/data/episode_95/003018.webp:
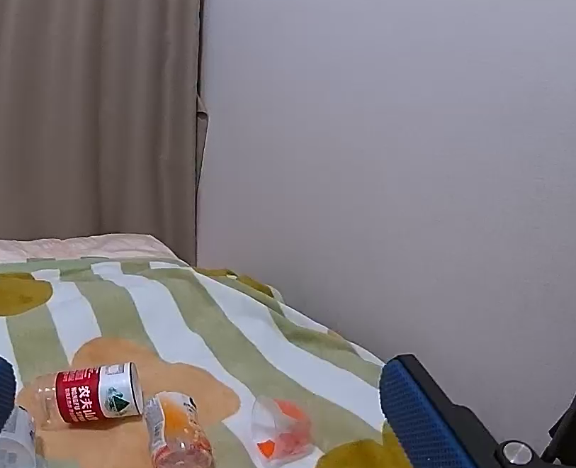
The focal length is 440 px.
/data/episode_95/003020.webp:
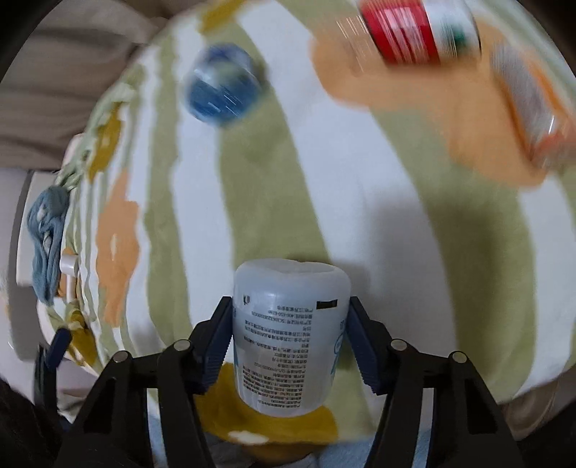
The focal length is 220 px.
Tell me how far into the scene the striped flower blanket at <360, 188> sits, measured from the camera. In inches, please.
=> 5.1 inches.
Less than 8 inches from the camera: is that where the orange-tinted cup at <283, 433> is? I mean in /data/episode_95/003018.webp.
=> No.
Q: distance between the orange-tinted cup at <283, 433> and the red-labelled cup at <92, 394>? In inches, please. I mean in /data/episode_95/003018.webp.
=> 8.2 inches.
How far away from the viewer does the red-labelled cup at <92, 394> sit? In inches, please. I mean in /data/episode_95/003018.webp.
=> 16.2 inches.
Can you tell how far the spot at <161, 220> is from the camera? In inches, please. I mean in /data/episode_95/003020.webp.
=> 8.5 inches.
